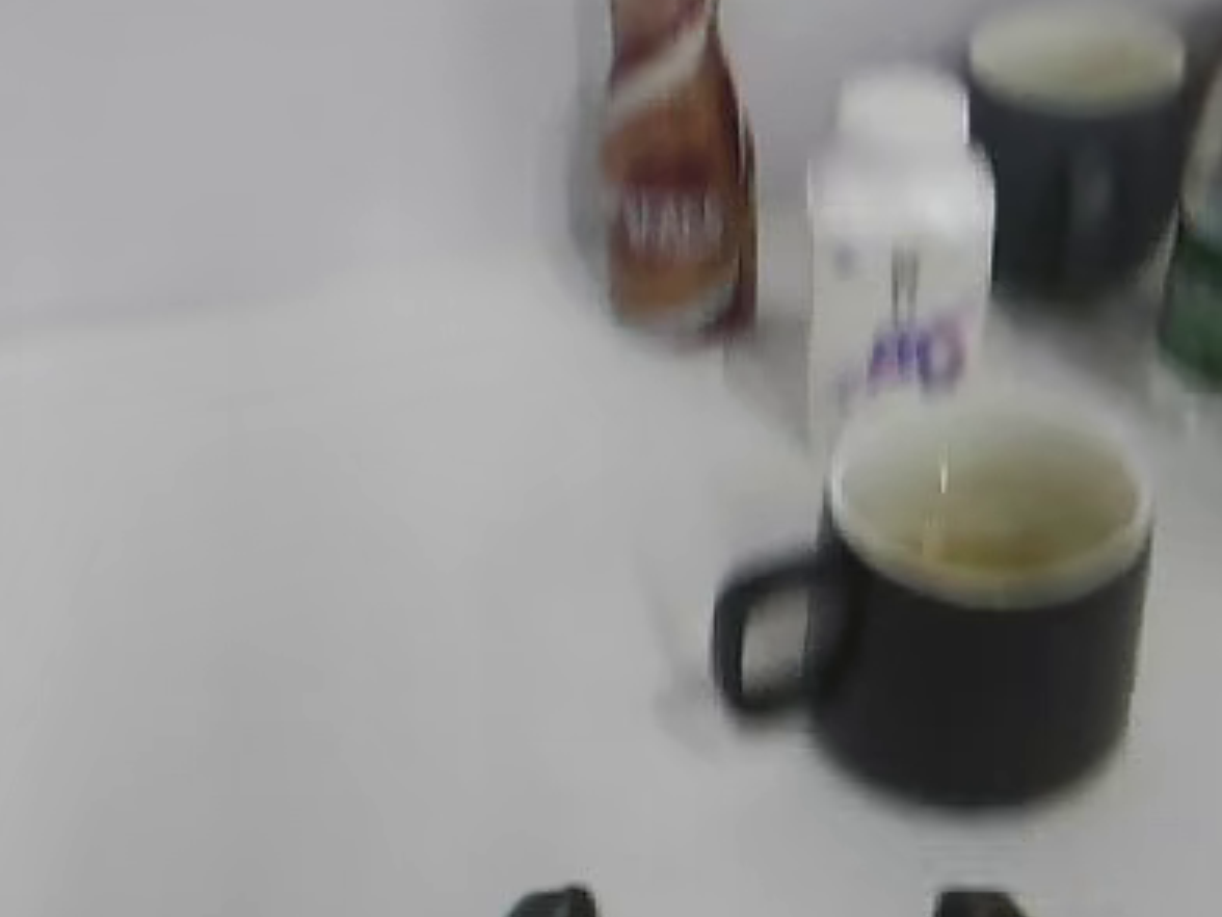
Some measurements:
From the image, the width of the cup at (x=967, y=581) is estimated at 9.7 cm.
